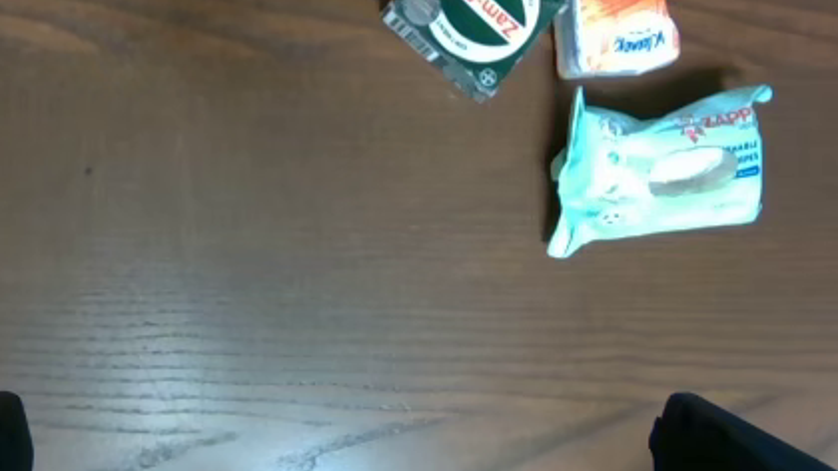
Operator: In the wrist view, how should the gripper be shifted to sit in line with the dark green Zam-Buk packet? (Unit: cm)
Robot: 6.6 cm to the right, 2.4 cm up
Operator: Estimate depth: the dark green Zam-Buk packet. (Unit: cm)
Robot: 29.7 cm
